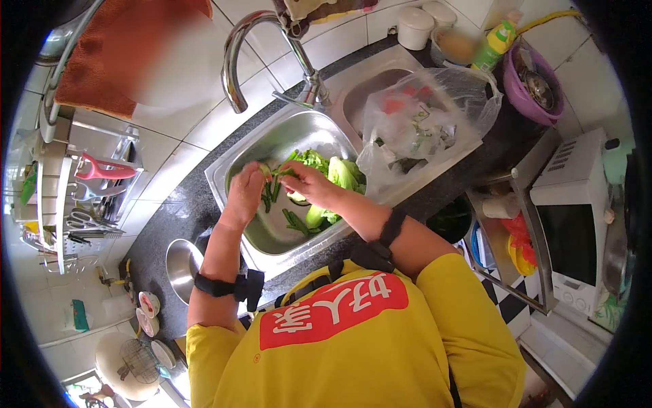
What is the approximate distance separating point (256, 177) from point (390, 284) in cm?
23.7

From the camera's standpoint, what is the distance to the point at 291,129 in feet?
2.063

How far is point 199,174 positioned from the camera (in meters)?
0.606

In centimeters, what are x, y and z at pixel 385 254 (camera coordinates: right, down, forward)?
(9.7, 8.0, 30.8)

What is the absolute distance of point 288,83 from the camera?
1.726 ft

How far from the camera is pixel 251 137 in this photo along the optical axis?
1.865 ft

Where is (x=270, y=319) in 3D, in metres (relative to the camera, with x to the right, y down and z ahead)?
(-0.070, 0.156, 0.243)

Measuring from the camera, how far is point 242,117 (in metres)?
0.568

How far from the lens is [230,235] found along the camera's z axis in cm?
27.8

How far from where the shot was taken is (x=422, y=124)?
445 mm

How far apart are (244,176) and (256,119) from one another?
35.6 centimetres

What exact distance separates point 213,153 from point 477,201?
3.534 ft

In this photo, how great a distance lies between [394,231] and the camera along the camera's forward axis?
307mm

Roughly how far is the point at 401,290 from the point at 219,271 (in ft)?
0.813

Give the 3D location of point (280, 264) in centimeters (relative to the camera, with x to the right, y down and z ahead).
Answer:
(-11.4, 16.6, 53.6)

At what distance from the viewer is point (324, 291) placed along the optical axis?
11.03 inches
